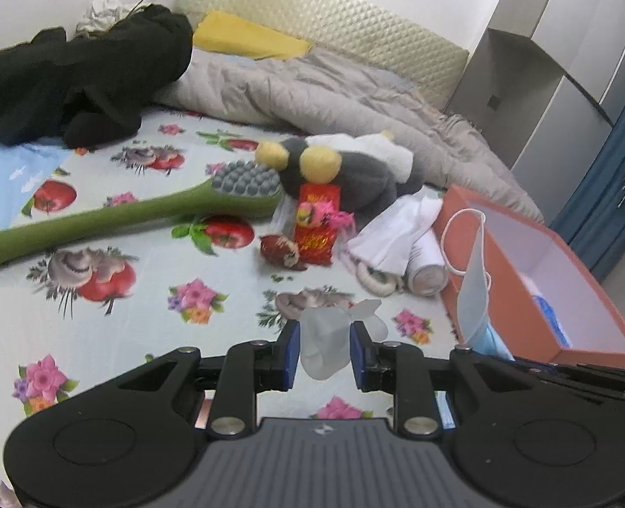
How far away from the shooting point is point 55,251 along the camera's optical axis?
10.68 inches

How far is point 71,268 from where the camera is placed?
0.268 m

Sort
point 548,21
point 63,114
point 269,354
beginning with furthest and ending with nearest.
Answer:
point 548,21 > point 63,114 > point 269,354

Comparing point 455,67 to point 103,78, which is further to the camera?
point 455,67

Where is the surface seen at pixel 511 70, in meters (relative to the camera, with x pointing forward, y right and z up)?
(1.714, 1.375, 1.287)

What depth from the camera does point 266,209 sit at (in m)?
0.424

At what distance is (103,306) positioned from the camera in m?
0.254

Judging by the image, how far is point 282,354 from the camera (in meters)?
0.103

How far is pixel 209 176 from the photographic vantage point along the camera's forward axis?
0.475 m

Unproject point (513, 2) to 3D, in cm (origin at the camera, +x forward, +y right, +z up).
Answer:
(126.7, 121.3, 154.9)

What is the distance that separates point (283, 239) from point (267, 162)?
0.488ft

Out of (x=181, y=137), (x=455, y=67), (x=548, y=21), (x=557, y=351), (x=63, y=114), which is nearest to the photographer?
(x=557, y=351)

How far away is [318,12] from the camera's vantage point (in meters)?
1.519

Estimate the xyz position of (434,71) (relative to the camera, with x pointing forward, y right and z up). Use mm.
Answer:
(1737, 764, 1155)

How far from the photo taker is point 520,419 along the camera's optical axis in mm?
53

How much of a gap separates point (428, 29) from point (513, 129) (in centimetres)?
85.8

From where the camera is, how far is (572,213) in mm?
1913

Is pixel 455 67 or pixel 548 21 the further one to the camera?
pixel 455 67

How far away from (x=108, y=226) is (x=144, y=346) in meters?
0.152

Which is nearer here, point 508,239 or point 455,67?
point 508,239

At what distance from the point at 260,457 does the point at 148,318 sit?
258mm

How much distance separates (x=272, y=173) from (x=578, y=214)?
2509 millimetres
